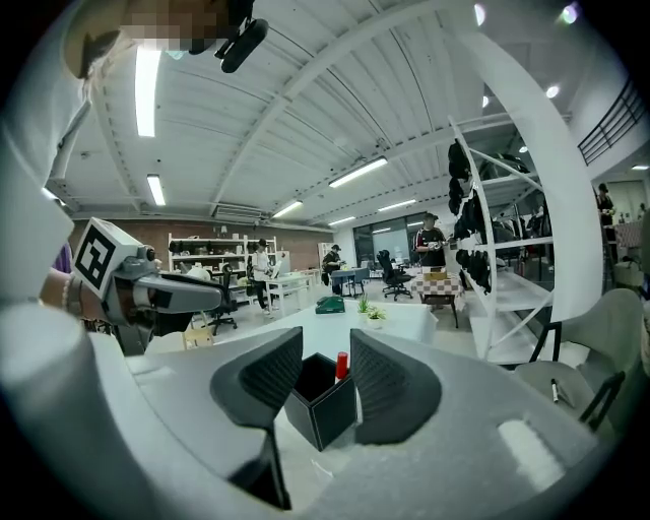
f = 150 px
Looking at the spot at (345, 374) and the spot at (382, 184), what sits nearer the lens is the spot at (345, 374).
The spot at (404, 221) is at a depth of 4.7 metres.
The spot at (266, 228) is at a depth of 4.9 metres.
